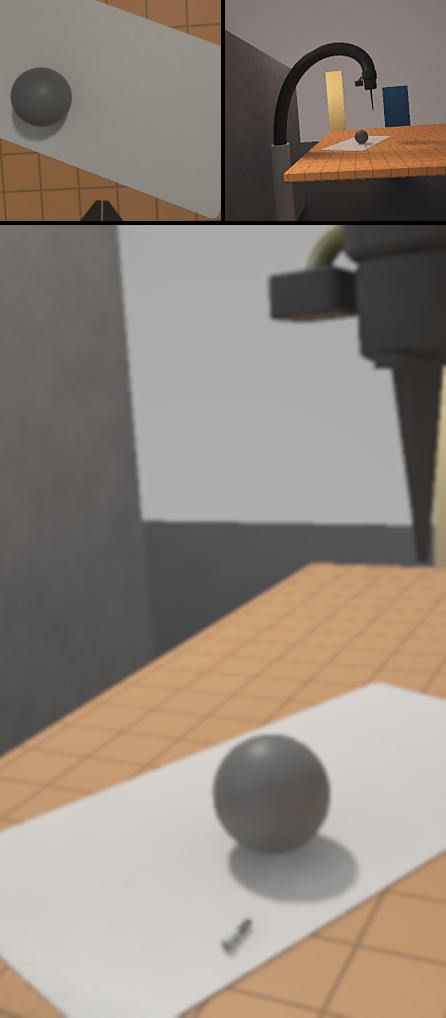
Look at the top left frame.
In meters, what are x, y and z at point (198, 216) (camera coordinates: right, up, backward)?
(0.112, -0.136, -0.293)

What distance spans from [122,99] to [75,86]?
6.2 centimetres

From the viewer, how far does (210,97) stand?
0.939ft

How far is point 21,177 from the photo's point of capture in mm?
289

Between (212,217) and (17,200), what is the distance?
25.3 centimetres

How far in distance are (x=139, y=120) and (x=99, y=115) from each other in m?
0.051

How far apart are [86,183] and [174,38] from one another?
21.6 centimetres

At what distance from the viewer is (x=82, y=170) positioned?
0.290m

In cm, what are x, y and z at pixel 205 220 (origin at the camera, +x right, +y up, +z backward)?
(12.1, -14.1, -29.4)

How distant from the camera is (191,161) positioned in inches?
11.37

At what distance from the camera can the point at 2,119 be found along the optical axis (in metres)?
0.284

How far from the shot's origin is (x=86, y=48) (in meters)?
0.282

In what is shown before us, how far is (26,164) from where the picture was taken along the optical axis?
0.947ft

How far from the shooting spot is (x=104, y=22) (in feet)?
0.924

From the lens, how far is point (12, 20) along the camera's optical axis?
0.919 ft

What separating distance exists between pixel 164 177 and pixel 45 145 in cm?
15.8

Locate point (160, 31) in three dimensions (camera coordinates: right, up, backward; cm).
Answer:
(6.2, 9.8, -28.3)
